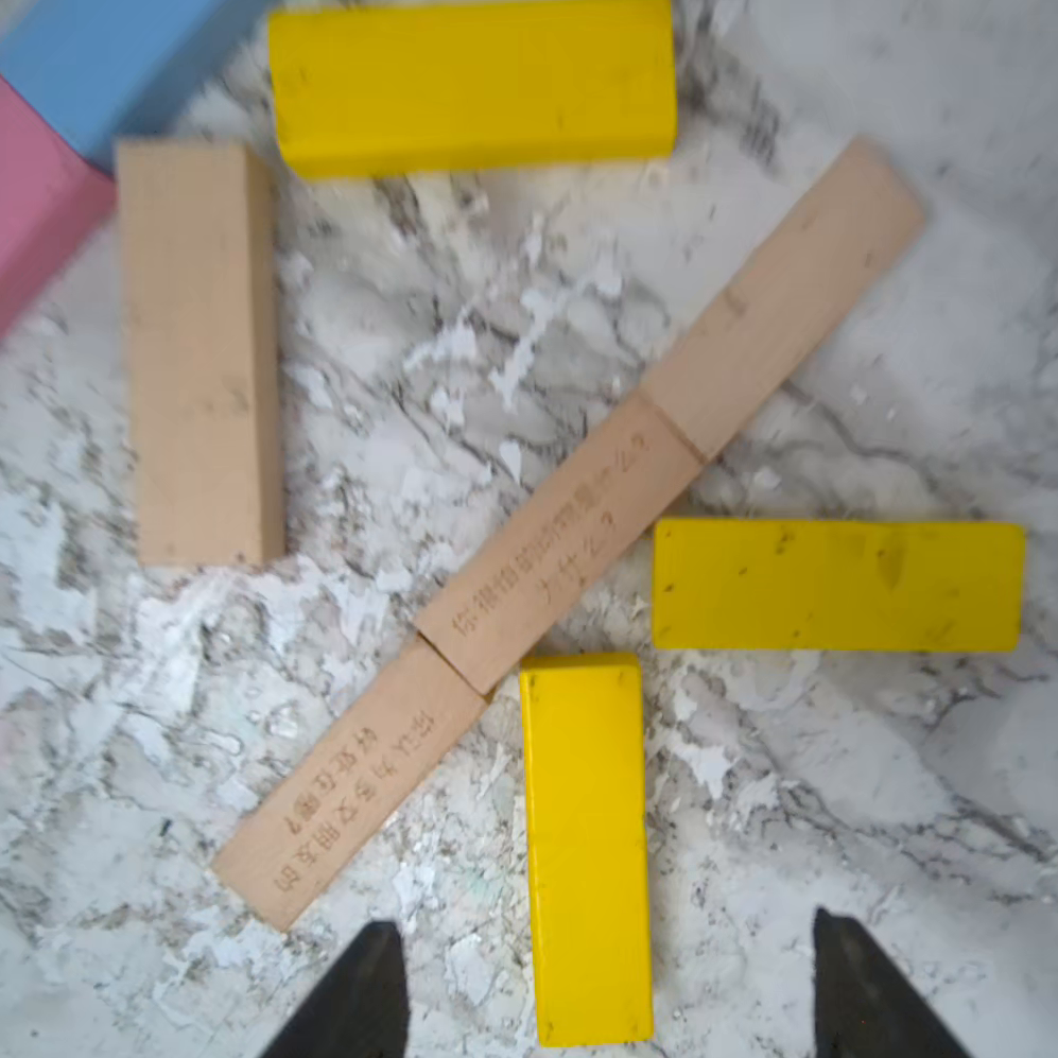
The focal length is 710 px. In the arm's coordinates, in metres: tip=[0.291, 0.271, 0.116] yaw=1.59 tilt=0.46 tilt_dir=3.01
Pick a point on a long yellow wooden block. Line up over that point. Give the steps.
Long yellow wooden block: pixel (587, 845)
Where the gripper would land: (571, 777)
Error right in the picture ≈ 0.004 m
Error up in the picture ≈ -0.016 m
Picture right, in the arm's axes = (cos(yaw), sin(yaw)) = (cos(1.59), sin(1.59)) = (-0.019, 1.000)
Picture up, in the arm's axes = (-sin(yaw), cos(yaw)) = (-1.000, -0.019)
Move = error right × picture right + error up × picture up = 0.004 × (-0.019, 1.000) + (-0.016) × (-1.000, -0.019) = (0.016, 0.004) m
Target = tip + move = (0.291, 0.271) + (0.016, 0.004) = (0.307, 0.275) m
Distance to move = √(0.016² + 0.004²) = 0.016 m
Lined up before the move (within 0.02 m)? 0.016 < 0.02, so yes
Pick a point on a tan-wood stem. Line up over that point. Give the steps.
Tan-wood stem: pixel (567, 534)
Where the gripper would land: (571, 777)
Error right in the picture ≈ -0.002 m
Error up in the picture ≈ 0.056 m
Picture right, in the arm's axes = (cos(yaw), sin(yaw)) = (cos(1.59), sin(1.59)) = (-0.019, 1.000)
Picture up, in the arm's axes = (-sin(yaw), cos(yaw)) = (-1.000, -0.019)
Move = error right × picture right + error up × picture up = -0.002 × (-0.019, 1.000) + 0.056 × (-1.000, -0.019) = (-0.056, -0.003) m
Target = tip + move = (0.291, 0.271) + (-0.056, -0.003) = (0.235, 0.268) m
Distance to move = √((-0.056)² + (-0.003)²) = 0.056 m
Lined up before the move (within 0.02 m)? 0.056 ≥ 0.02, so no
